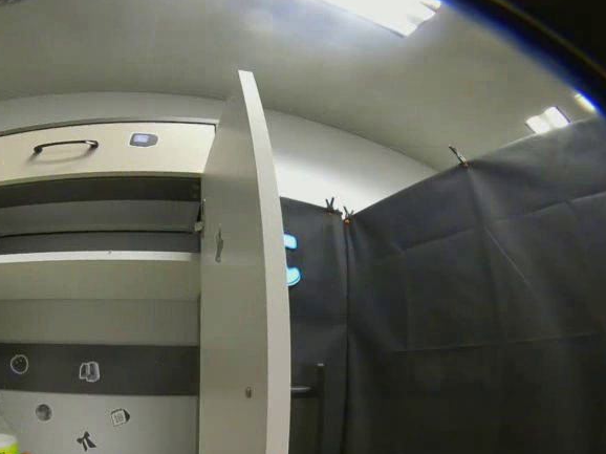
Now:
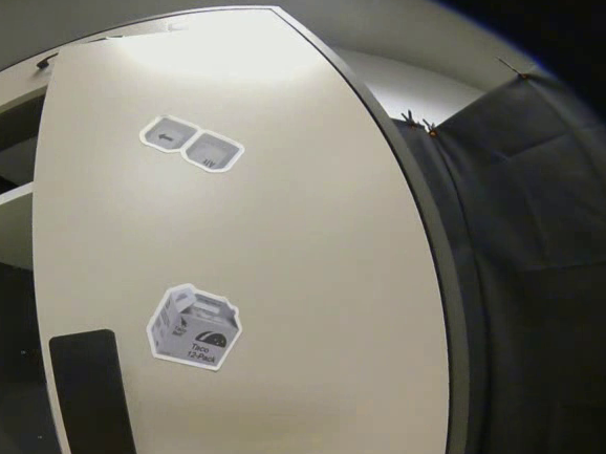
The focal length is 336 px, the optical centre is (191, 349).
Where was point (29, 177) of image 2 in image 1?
[2, 227]
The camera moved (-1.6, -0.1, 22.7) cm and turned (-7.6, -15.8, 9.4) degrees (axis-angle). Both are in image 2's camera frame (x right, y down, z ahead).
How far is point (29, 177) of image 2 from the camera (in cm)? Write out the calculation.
Match in image 1: (2, 227)
Lens distortion: too large to triangulate
Estimated depth ≈ 48.6 cm
